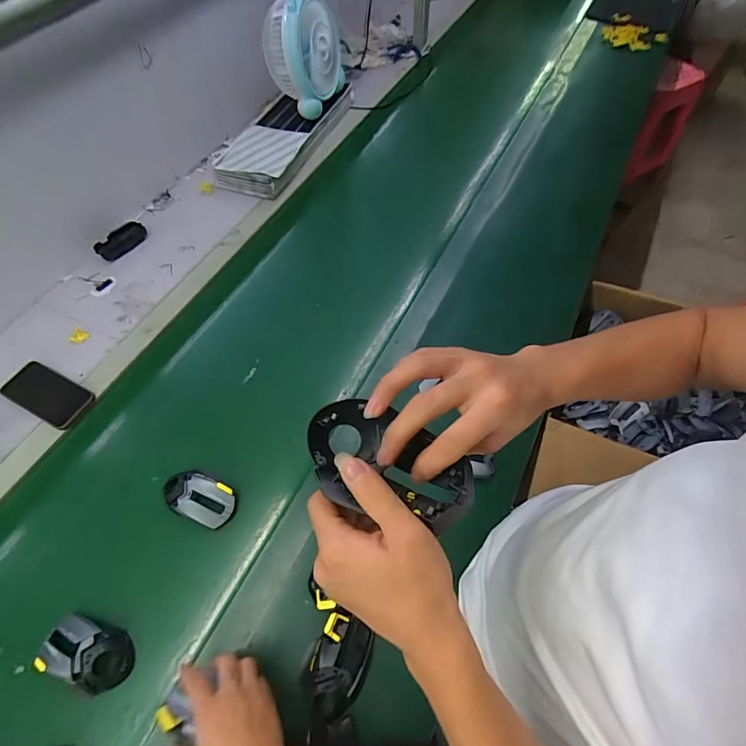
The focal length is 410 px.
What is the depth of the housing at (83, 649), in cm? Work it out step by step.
Endpoints: (47, 635), (131, 672)
Actual size ≈ 11.6 cm
Size in pixels = √((131 − 47)² + (672 − 635)²) = 92 px
Depth = focal length × actual size / size in pixels = 410 × 11.6 / 92 = 51.7 cm
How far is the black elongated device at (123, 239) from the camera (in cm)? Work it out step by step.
Endpoints: (99, 255), (144, 226)
Actual size ≈ 11.8 cm
Size in pixels = √((144 − 99)² + (255 − 226)²) = 54 px
Depth = focal length × actual size / size in pixels = 410 × 11.8 / 54 = 89.6 cm
